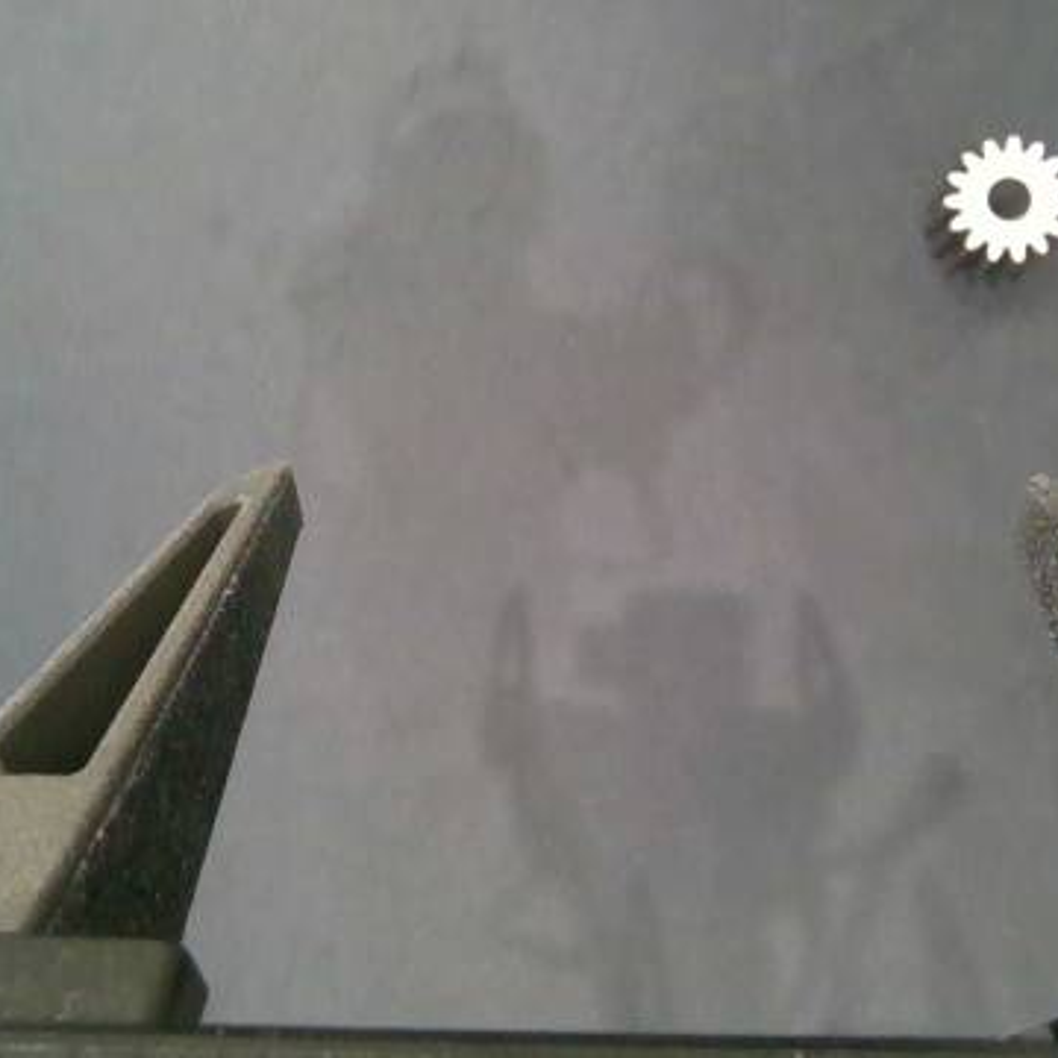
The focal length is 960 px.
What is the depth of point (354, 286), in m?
0.357
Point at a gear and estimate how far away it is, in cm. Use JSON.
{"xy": [1000, 210], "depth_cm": 33.0}
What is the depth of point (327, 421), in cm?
35.7
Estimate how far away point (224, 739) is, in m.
0.100
